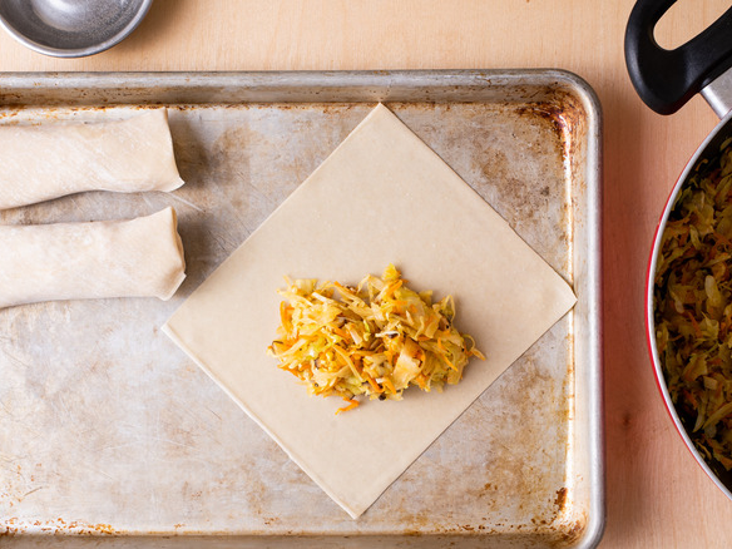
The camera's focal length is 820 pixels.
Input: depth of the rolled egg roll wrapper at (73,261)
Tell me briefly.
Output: Estimated at 16.3 in.
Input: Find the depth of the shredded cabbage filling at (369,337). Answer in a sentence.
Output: It's roughly 15.9 in from the lens.
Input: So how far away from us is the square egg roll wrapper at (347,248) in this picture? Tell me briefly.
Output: Around 16.9 in.
